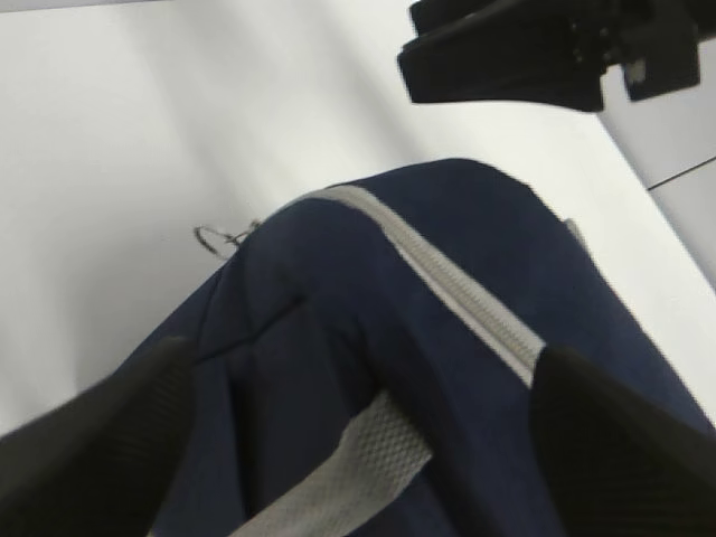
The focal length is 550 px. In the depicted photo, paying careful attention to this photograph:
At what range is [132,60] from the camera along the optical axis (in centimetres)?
35.0

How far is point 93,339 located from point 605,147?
52.7cm

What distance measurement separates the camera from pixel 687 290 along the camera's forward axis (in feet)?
1.83

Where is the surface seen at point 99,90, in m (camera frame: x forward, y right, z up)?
(0.331, -0.155, 0.096)

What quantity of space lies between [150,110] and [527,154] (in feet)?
1.10

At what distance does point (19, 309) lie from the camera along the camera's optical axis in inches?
10.52

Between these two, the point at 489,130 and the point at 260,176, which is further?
the point at 489,130

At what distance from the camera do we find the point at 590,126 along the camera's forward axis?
0.59 meters

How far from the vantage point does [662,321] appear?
515mm

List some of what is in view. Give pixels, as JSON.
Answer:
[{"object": "strap", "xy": [358, 471]}, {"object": "bag", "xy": [470, 370]}]

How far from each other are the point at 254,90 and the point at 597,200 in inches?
13.76

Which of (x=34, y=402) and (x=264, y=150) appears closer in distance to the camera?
(x=34, y=402)

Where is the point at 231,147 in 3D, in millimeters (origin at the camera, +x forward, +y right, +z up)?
(361, -83, 67)

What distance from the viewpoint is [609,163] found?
22.84 inches

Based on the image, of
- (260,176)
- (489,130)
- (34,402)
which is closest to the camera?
(34,402)

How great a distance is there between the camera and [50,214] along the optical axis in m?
0.29

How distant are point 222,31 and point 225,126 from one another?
0.263 feet

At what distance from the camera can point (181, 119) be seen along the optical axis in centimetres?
35.1
